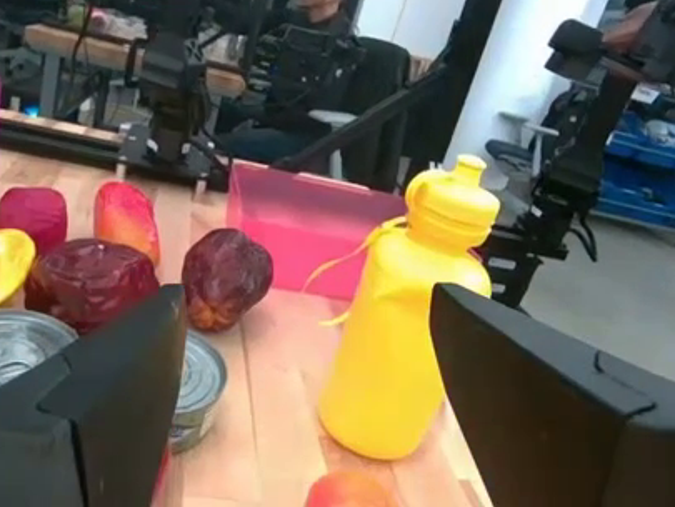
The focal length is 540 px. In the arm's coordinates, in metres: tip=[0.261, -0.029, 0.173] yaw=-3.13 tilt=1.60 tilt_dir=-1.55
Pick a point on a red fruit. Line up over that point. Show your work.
Red fruit: at (125, 225)
Going straight down, the gripper lands: below the image
Gap right in the image ≈ -0.107 m
Gap up in the image ≈ 0.339 m
Image right, in the arm's axes = (cos(yaw), sin(yaw)) = (cos(-3.13), sin(-3.13)) = (-1.000, -0.012)
Image up, in the arm's axes = (-sin(yaw), cos(yaw)) = (0.012, -1.000)
Move = gap right · image right + gap up · image up = -0.107 · (-1.000, -0.012) + 0.339 · (0.012, -1.000) = (0.111, -0.338) m
Goal = tip + move = (0.261, -0.029) + (0.111, -0.338) = (0.372, -0.367) m
Length of the move = √(0.111² + (-0.338)²) = 0.356 m
Lined up already (within 0.02 m)? 0.356 ≥ 0.02, so no
